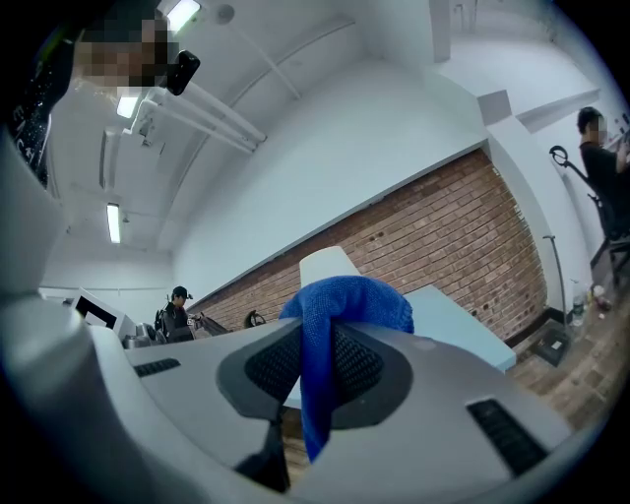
viewer distance to the surface at (x=321, y=368): 0.09 m
the surface at (x=405, y=202) distance to camera: 0.95 m
the surface at (x=295, y=282) distance to camera: 1.33 m
sensor-to-surface at (x=264, y=196) distance: 1.43 m
